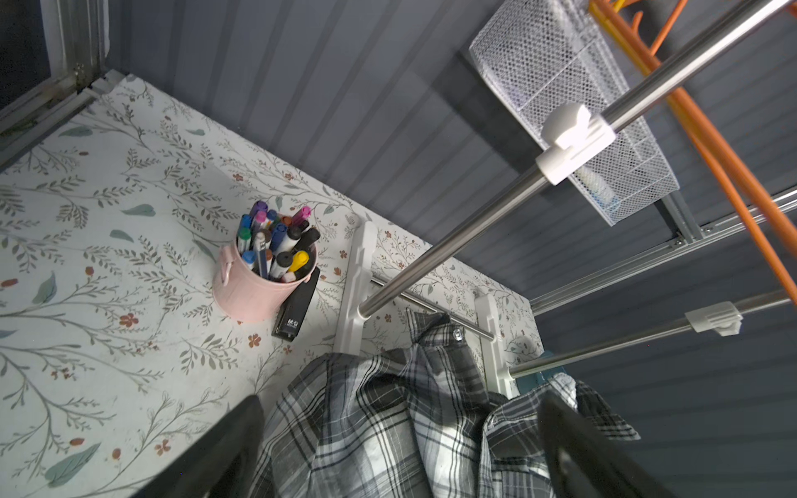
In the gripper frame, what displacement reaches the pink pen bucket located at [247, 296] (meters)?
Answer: left: 0.173 meters / down: 0.103 meters / forward: 0.201 meters
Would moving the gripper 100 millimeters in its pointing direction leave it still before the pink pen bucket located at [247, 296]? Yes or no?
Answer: yes
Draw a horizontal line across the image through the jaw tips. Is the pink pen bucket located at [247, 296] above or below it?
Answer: above
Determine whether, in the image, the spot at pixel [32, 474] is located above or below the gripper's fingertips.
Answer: below
